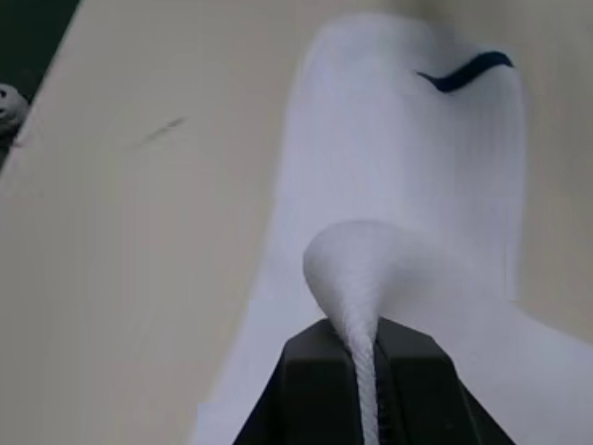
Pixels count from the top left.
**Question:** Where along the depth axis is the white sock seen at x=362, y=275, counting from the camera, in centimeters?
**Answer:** 10.1cm

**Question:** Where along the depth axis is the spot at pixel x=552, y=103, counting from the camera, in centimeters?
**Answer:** 23.3cm

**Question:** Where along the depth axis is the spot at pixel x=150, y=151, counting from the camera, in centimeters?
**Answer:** 19.5cm

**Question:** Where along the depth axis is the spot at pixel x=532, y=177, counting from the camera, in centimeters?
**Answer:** 21.1cm

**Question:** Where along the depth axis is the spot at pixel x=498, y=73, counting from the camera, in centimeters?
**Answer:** 23.7cm

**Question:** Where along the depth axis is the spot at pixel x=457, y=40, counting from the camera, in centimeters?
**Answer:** 24.3cm

